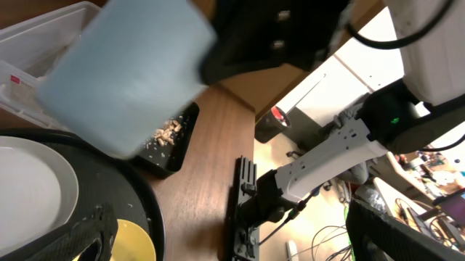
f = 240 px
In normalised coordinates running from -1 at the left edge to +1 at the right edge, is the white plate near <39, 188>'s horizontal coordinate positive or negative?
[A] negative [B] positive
A
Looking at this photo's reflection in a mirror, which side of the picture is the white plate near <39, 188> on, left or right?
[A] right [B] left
A
